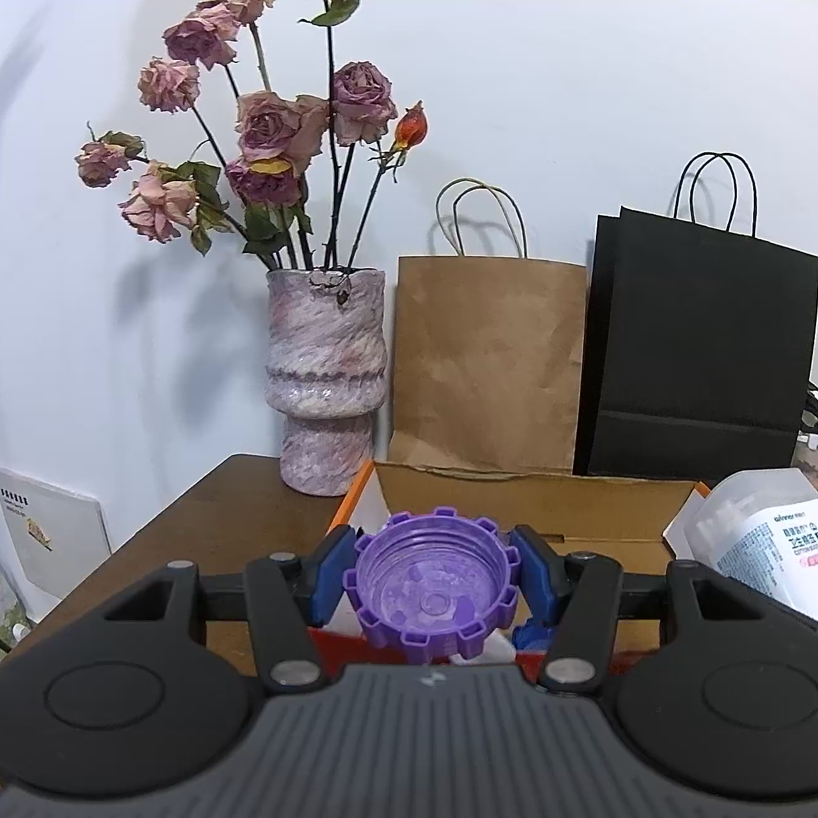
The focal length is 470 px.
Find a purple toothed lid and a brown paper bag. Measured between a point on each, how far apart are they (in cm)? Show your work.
Purple toothed lid: at (431, 583), depth ≈ 13.5 cm
Brown paper bag: at (487, 333), depth ≈ 47.2 cm
Offset across the image ≈ 14.8 cm
Depth offset = 47.2 - 13.5 = 33.7 cm
Straight-line distance = √(offset across the image² + depth offset²) = √(14.8² + 33.7²) = 36.8 cm
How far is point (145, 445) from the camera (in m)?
0.64
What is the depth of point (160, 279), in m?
0.56
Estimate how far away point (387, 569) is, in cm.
13.8
